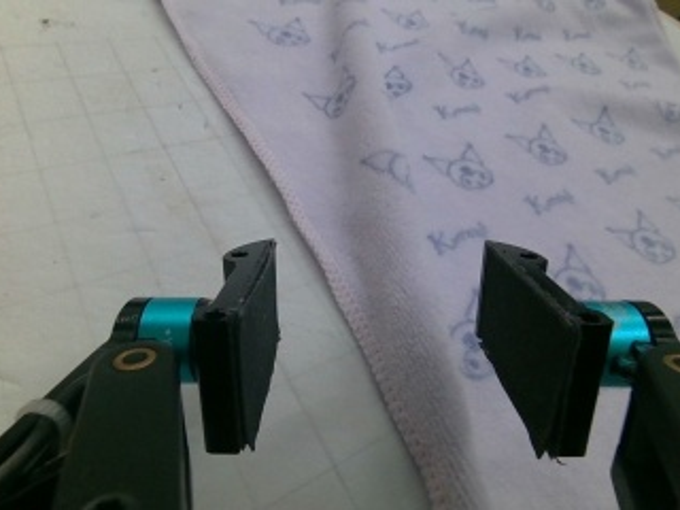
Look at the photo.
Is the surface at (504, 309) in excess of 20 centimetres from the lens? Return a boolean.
False

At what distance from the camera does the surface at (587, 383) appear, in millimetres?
71

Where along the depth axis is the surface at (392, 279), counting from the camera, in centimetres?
13.8

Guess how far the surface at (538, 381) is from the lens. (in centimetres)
7.9

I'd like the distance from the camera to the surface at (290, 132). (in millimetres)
185

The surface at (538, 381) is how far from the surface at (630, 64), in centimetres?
32.9

